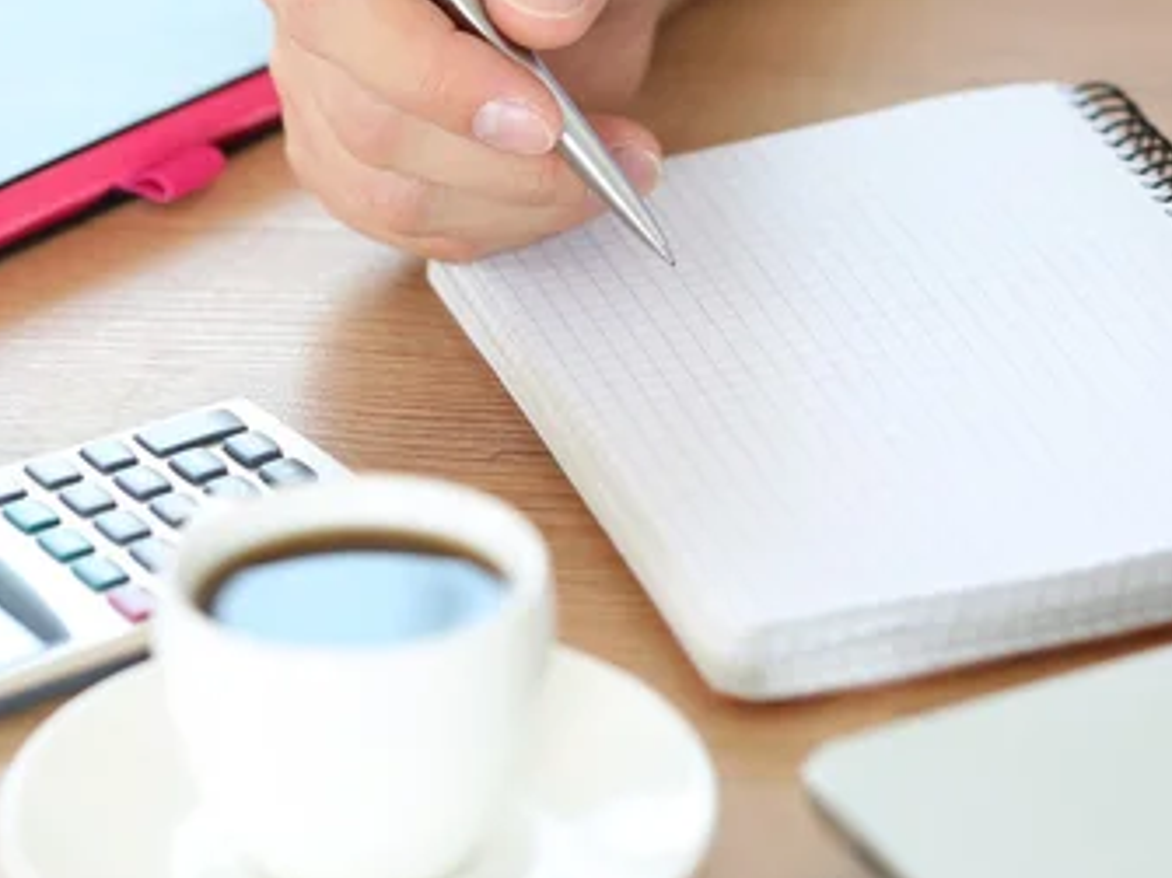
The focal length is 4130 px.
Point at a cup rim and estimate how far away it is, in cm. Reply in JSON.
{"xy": [348, 512], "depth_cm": 69.8}
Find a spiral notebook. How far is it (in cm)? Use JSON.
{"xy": [942, 393], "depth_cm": 84.2}
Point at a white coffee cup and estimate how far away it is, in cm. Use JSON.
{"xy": [358, 711], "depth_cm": 65.5}
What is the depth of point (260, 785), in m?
0.670
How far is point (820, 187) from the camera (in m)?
0.934
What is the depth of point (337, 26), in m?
0.893
